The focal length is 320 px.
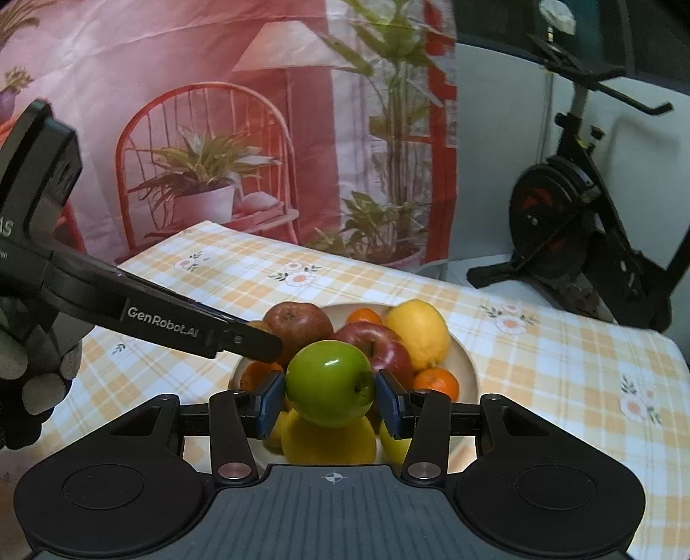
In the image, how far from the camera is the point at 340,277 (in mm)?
421

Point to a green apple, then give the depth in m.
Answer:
[330, 384], 0.129 m

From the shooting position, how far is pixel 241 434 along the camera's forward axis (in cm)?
7.2

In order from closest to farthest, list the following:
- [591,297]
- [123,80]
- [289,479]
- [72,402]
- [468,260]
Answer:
[289,479], [72,402], [123,80], [591,297], [468,260]

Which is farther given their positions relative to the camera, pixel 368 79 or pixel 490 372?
pixel 368 79

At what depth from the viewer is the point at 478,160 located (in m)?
1.148

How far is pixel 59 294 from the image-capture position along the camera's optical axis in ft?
0.277

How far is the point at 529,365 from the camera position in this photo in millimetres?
261

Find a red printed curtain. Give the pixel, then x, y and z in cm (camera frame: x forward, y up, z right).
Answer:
(194, 108), at (54.6, 40.9, -28.9)

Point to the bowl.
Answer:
[464, 358]

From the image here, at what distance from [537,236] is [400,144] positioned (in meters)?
0.711

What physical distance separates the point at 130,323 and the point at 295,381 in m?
0.073

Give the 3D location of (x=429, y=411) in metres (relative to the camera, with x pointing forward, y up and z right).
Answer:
(0.084, -0.031, 0.028)

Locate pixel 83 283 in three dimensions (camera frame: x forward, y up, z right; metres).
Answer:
(0.090, 0.006, -0.089)

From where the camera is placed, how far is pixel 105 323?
10.0 centimetres

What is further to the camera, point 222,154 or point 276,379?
point 222,154

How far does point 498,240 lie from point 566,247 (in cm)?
47.8

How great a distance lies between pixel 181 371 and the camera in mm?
292

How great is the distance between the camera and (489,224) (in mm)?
1340

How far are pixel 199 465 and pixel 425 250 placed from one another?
0.915 metres
